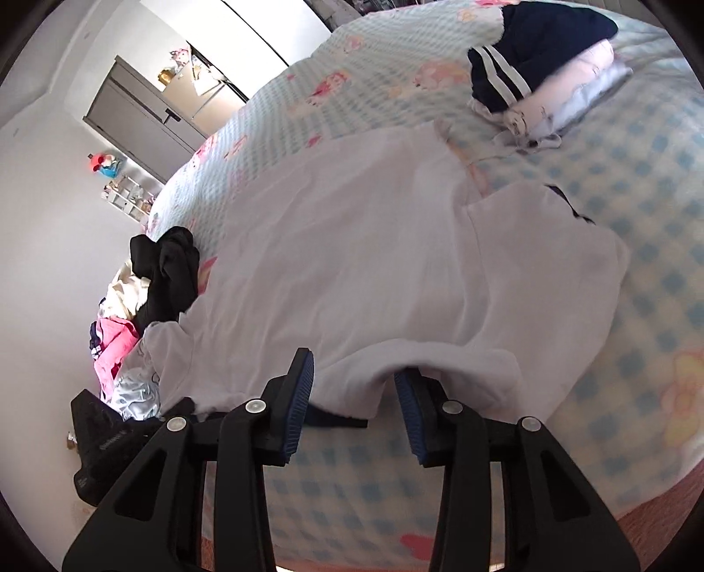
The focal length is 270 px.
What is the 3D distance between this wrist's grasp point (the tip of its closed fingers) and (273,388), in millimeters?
48

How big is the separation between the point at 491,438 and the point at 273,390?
75 mm

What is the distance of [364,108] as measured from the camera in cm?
41.5

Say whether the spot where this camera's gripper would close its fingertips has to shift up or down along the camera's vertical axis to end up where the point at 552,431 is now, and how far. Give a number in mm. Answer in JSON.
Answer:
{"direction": "down", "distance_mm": 38}

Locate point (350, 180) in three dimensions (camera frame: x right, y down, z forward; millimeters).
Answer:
(1, -129, 313)

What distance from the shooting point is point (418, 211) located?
0.738 feet

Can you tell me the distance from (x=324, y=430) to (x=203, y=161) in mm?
1128

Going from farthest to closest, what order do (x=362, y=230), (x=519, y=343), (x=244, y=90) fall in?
1. (x=244, y=90)
2. (x=362, y=230)
3. (x=519, y=343)

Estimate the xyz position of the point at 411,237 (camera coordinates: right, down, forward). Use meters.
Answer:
(0.051, -0.040, 0.217)

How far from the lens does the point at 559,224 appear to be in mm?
141

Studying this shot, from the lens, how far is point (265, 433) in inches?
2.77

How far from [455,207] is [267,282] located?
0.22 m

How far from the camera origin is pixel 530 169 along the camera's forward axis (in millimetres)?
181

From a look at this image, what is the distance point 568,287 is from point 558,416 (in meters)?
0.07

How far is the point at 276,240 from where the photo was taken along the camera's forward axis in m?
0.34

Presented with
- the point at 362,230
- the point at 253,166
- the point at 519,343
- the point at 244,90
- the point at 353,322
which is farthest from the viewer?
the point at 244,90

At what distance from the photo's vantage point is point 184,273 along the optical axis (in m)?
0.41

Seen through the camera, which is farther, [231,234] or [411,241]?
[231,234]

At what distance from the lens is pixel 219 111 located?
1.66 m

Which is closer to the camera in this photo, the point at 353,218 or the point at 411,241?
the point at 411,241

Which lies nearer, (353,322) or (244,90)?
(353,322)

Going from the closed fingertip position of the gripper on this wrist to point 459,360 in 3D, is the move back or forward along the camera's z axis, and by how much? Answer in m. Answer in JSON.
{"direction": "back", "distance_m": 0.026}

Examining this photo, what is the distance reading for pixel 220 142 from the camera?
889 mm

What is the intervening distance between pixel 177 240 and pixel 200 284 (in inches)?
6.62

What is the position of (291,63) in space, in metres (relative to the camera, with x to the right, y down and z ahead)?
(-0.401, -1.556, 1.384)

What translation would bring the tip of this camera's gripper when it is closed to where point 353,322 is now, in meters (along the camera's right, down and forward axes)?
(0.002, -0.009, 0.080)

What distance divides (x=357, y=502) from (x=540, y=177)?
286 millimetres
